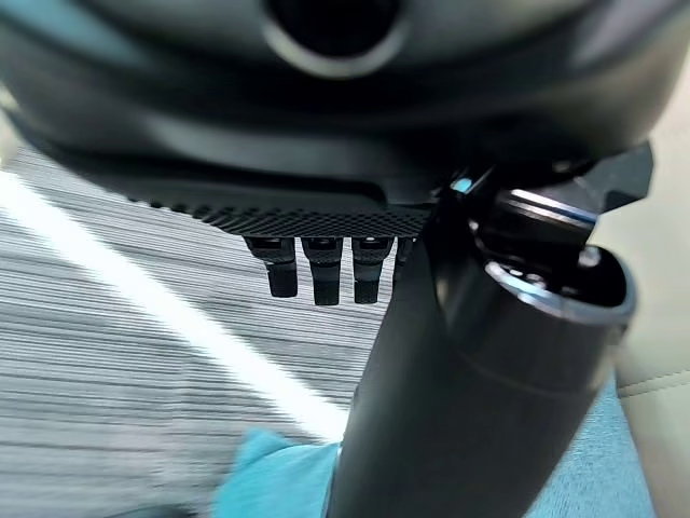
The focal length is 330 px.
From the camera's viewpoint, the farther of point (251, 296) and point (584, 160) is point (251, 296).
As the crow flies, point (584, 160) to point (220, 390) is 436mm.
Point (277, 249) and point (422, 256) differ in depth, and the closer of them is point (422, 256).
From where the picture was taken, point (477, 503) is about 74mm away.
Point (195, 196) lies at roughly 64mm from the camera.
